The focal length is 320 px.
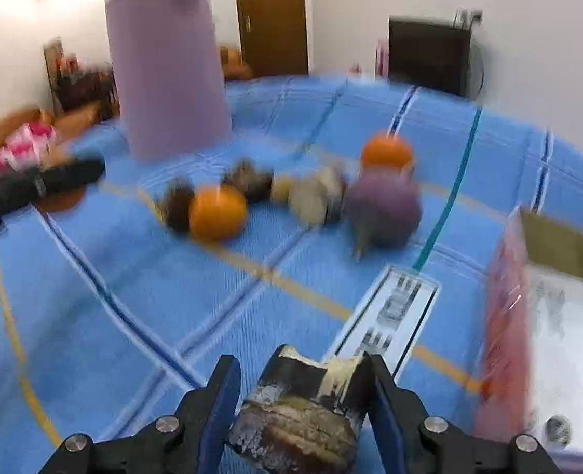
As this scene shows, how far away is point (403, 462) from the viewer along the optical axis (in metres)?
0.058

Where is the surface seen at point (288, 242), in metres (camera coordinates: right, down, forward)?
(-0.002, 0.004, 0.216)

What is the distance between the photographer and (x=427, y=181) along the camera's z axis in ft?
0.881

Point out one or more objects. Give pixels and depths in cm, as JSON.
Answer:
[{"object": "open pink tin box", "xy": [503, 339], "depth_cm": 11.8}]

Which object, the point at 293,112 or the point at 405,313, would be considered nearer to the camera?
the point at 405,313

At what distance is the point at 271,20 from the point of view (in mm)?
3610

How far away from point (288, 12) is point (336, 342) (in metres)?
4.641

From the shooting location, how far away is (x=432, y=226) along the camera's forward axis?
22.2 cm

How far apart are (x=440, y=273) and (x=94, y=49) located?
14.684 feet

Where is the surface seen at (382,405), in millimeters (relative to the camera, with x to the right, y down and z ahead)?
(27, 49, 82)

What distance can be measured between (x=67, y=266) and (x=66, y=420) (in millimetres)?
132

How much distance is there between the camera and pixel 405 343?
147 millimetres

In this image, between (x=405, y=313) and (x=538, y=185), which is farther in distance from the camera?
(x=538, y=185)

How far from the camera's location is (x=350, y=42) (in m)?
2.769

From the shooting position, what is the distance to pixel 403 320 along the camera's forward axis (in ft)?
0.522

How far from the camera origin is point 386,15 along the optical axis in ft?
6.698

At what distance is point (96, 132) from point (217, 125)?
0.223 meters

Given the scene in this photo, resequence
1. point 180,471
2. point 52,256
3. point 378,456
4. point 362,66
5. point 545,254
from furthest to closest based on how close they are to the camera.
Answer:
point 362,66
point 52,256
point 545,254
point 378,456
point 180,471
